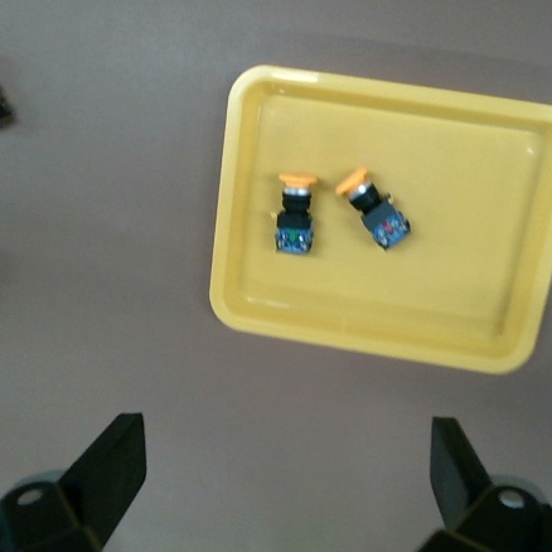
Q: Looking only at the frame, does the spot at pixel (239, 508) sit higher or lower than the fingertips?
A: Lower.
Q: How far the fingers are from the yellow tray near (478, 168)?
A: About 15.1 in.
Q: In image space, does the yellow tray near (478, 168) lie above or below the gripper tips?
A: Above.
